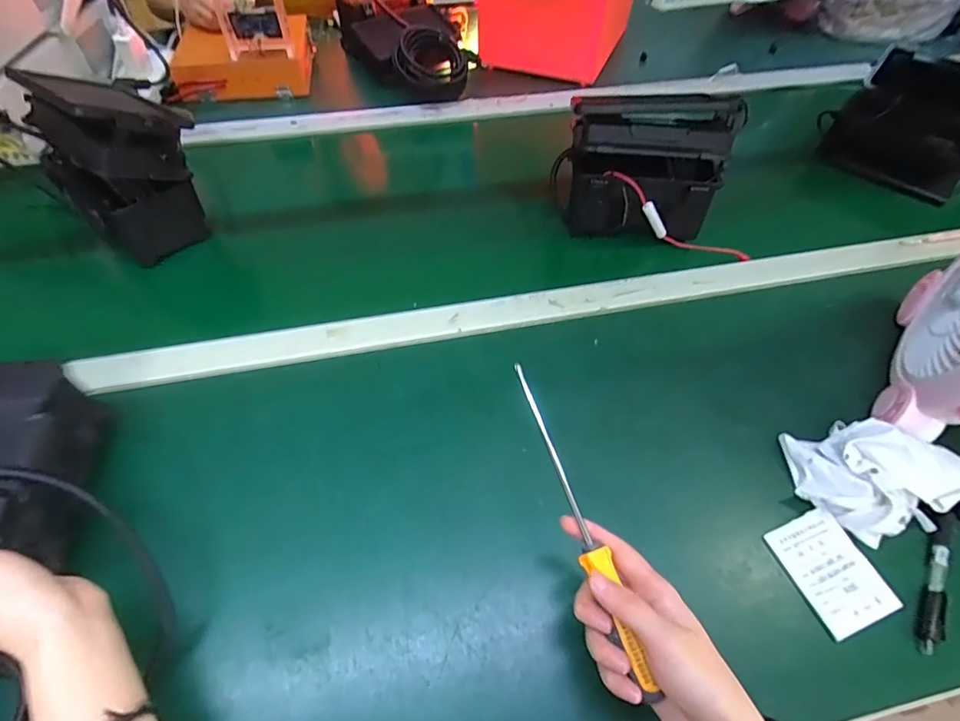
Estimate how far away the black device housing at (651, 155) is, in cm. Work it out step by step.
Endpoints: (565, 156), (730, 156)
Physical size ≈ 20.1 cm
Size in pixels = 730 - 565 = 165 px
Focal length ≈ 510 px
Depth = focal length · physical size / size in pixels = 510 · 20.1 / 165 = 62.1 cm
